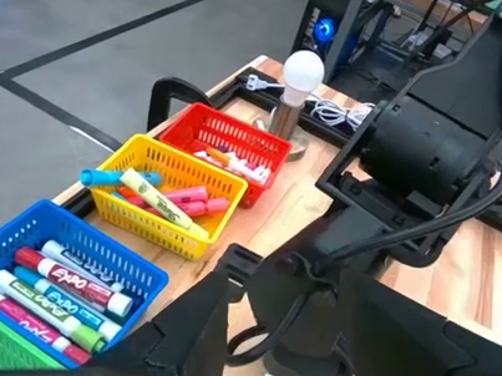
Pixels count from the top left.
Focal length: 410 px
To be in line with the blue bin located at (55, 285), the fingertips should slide 7.7 inches to the left.
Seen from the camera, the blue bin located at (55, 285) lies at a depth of 14.9 inches.
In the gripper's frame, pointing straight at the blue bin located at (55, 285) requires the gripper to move down.
